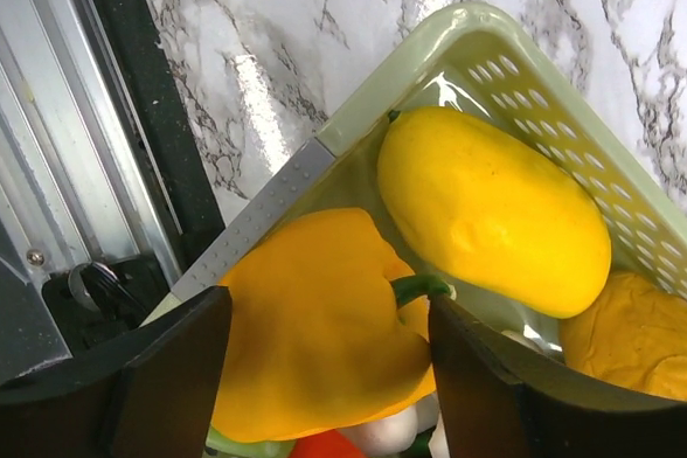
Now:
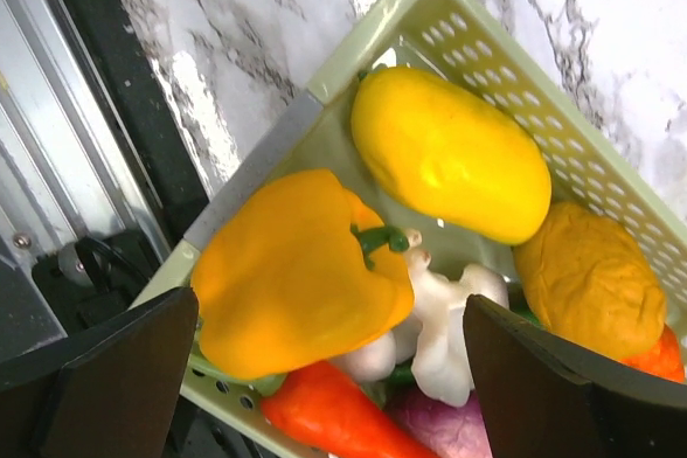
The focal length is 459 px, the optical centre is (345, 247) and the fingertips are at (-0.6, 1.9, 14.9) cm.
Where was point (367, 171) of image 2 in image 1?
[392, 224]
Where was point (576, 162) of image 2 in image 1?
[645, 236]
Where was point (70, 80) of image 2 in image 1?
[95, 96]
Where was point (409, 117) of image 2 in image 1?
[443, 169]
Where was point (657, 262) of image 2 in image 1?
out of view
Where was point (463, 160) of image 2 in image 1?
[504, 223]
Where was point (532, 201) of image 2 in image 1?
[585, 274]
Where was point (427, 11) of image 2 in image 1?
[473, 48]
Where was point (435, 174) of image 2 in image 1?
[468, 237]
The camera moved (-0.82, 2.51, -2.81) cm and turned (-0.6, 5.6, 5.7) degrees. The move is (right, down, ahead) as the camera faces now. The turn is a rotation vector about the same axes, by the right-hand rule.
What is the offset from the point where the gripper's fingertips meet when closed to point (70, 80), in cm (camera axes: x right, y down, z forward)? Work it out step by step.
Match in image 1: (95, 96)
Lens distortion: small
With the camera's turn undone = (95, 96) rotated by (0.6, -5.6, -5.7) degrees = (17, 111)
Disparity in x = 17 − 70 = -53 px
Pixels from centre = 17 − 345 = -328 px
Depth = (focal length × move right − pixels from centre × move ahead) / disparity = (459 × (-0.82) − (-328) × (-2.81)) / (-53) = (-376.38 − 921.68) / (-53) = -1298.06 / (-53) = 24.5 cm
Right of the camera ≈ -14.9 cm
Down from the camera ≈ -9.1 cm
Offset = (right, down, depth) − fingertips = (-14.9, -9.1, 24.5) − (-0.6, 1.9, 14.9) = (-14.3, -11.0, 9.6) cm
Between the fingers? no
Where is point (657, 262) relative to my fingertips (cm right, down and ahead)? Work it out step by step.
Match in image 1: out of view, so can't triangulate
Estimated depth ≈ 24.6 cm
Right of the camera ≈ 16.9 cm
Down from the camera ≈ 0.8 cm
Offset = (right, down, depth) − fingertips = (16.9, 0.8, 24.6) − (-0.6, 1.9, 14.9) = (17.5, -1.1, 9.7) cm
Between the fingers? no
